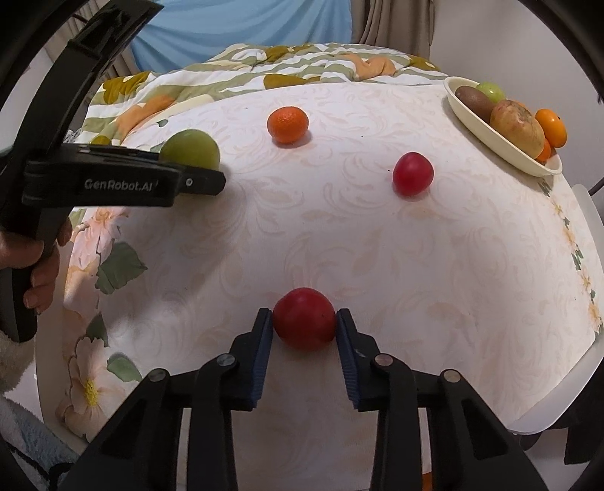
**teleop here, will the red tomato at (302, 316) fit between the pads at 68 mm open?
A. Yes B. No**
A

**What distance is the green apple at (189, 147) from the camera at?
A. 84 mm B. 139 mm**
B

